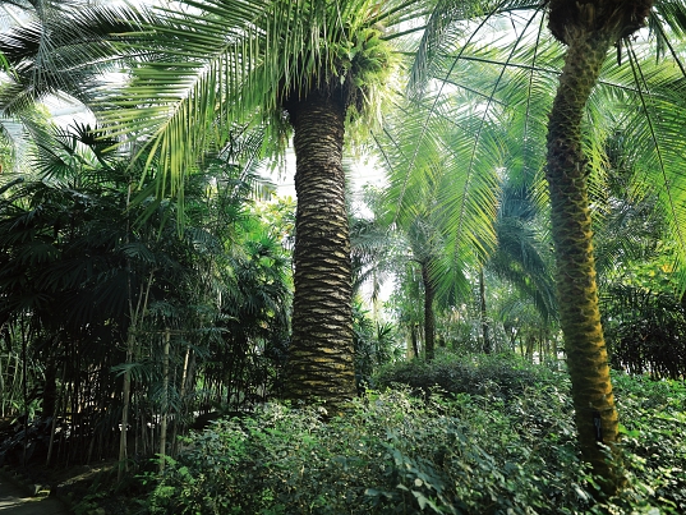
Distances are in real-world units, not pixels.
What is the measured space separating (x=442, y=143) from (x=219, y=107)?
350cm

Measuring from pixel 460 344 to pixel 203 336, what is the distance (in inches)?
600

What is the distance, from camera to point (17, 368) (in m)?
7.34

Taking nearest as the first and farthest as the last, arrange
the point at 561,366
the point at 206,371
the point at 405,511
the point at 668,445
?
1. the point at 405,511
2. the point at 668,445
3. the point at 206,371
4. the point at 561,366

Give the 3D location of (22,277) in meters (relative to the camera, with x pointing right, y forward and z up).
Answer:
(-3.06, 4.04, -0.19)

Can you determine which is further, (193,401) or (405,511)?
(193,401)

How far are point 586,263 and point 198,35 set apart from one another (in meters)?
2.96

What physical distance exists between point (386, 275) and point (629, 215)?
251 inches

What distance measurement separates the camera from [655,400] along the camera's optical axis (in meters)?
4.27

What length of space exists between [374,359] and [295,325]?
218 inches

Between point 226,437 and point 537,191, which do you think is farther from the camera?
point 537,191

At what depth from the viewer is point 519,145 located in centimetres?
586

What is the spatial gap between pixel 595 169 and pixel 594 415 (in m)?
3.38

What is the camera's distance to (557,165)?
2811mm

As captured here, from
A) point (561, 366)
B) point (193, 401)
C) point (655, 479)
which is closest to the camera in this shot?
point (655, 479)

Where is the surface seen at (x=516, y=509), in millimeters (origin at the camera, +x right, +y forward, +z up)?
(662, 1661, -959)

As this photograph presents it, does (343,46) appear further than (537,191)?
No

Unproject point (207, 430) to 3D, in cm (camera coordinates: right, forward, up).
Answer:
(-96, 303, -122)

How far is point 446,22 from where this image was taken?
349 centimetres

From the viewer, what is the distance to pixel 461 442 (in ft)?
6.27

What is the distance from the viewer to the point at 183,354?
4.12 metres

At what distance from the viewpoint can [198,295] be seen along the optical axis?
13.0 feet

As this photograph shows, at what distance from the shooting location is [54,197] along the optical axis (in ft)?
13.9
